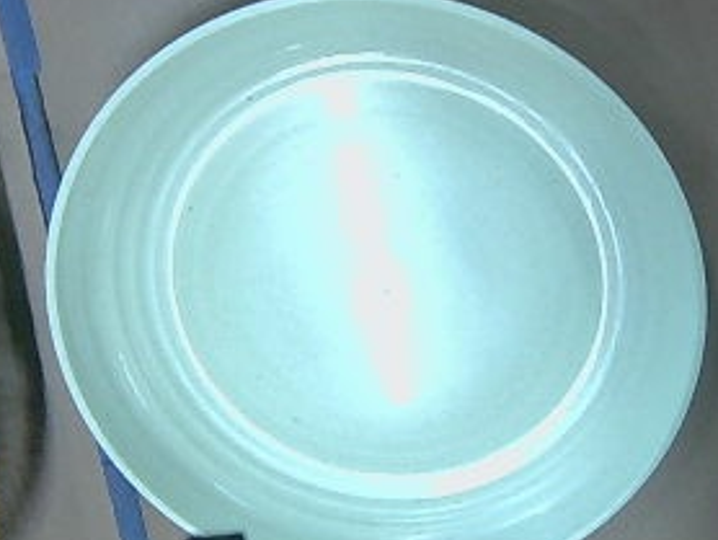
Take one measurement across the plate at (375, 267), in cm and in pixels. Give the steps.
True span ~ 19.5 cm
Opposite edges: (47, 291), (703, 291)
Apparent span = 703 - 47 = 656 px
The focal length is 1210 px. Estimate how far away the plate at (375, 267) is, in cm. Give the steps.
Depth = focal length * true span / apparent span = 1210 * 19.5 / 656 = 36.0 cm
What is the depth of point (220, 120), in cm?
35.4
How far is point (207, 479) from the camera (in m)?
0.395
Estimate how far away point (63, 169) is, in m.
0.372
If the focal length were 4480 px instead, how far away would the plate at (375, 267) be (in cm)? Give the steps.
Depth = focal length * true span / apparent span = 4480 * 19.5 / 656 = 133.2 cm
